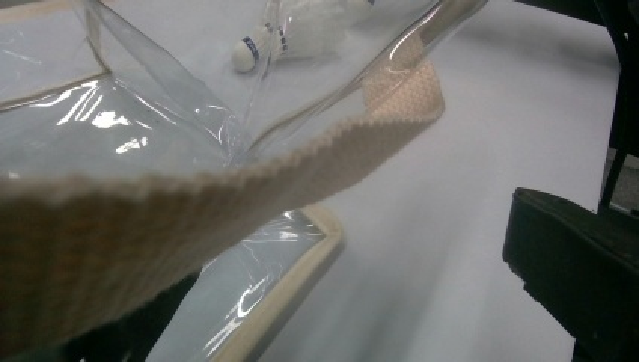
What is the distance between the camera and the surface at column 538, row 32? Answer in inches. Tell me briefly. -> The surface at column 538, row 32 sits about 16.7 inches away.
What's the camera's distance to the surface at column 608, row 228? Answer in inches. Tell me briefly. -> The depth is 2.6 inches.
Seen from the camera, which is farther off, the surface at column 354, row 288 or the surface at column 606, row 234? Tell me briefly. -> That would be the surface at column 354, row 288.
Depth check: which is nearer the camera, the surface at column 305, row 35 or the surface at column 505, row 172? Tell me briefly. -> The surface at column 505, row 172.
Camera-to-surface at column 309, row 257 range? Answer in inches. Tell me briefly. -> 6.3 inches or so.
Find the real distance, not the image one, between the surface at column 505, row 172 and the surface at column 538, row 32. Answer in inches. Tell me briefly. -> Just about 12.2 inches.
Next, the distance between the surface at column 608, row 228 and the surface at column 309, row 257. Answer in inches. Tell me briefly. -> It comes to 4.6 inches.
